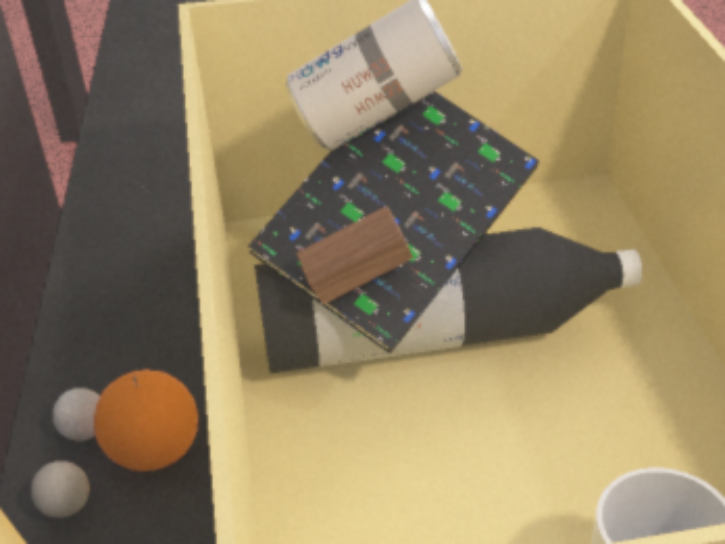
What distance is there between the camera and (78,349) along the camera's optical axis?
2.901ft

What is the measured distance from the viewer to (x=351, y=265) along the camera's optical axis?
0.74 meters

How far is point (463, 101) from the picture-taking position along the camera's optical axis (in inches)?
38.31

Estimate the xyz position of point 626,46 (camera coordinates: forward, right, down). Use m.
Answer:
(0.959, 0.240, -0.205)

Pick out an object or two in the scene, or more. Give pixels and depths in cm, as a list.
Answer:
- book (426, 194): 81.4 cm
- can (373, 73): 77.4 cm
- ball (59, 488): 71.9 cm

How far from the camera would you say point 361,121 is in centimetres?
79.5

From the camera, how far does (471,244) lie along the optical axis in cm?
79.9

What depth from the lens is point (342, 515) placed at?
28.64 inches

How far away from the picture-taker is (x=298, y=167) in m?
0.99

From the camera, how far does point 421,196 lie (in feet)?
2.67
